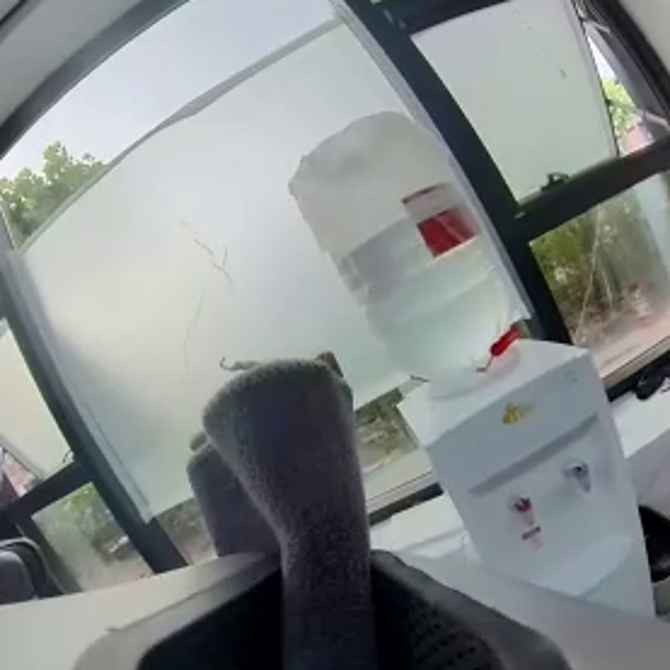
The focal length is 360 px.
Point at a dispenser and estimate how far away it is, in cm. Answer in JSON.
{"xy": [530, 468], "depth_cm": 54.9}
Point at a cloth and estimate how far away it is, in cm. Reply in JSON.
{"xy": [305, 564], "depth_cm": 9.0}
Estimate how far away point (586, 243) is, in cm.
114.7
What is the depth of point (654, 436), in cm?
83.2
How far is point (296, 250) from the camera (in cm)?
118.5
